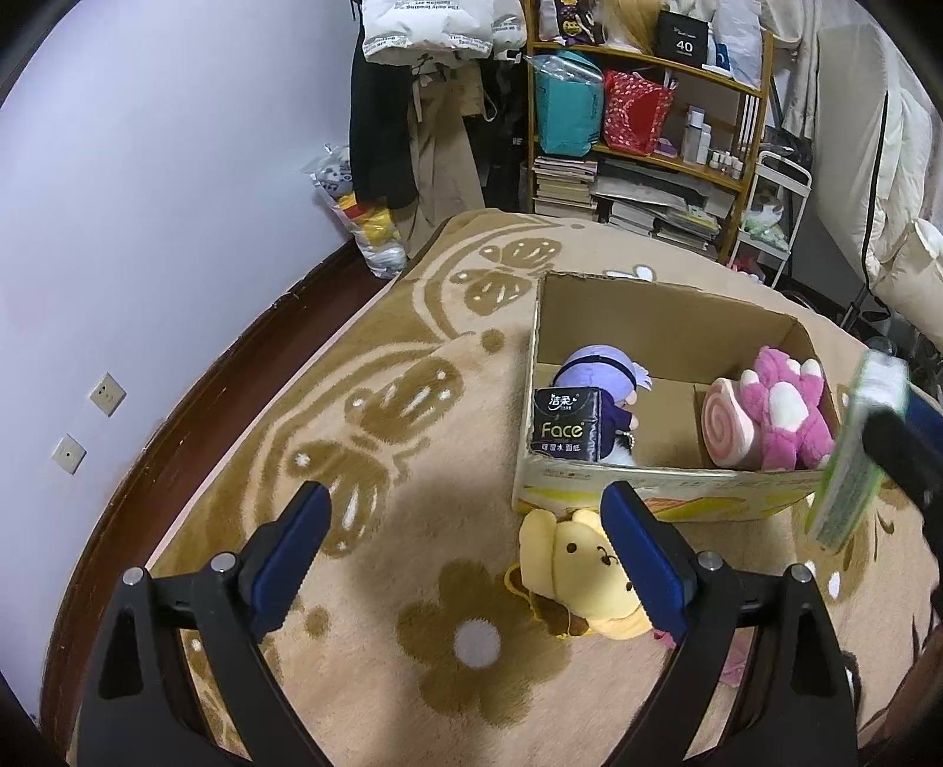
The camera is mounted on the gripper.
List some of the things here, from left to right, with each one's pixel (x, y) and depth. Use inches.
1. black tissue pack: [566, 421]; 8.6 in
2. teal bag: [570, 112]; 30.0 in
3. yellow plush toy: [573, 563]; 7.6 in
4. purple plush doll: [607, 369]; 10.0 in
5. red plastic bag: [637, 108]; 27.9 in
6. cardboard box: [688, 338]; 10.4 in
7. pink cloth: [731, 437]; 8.9 in

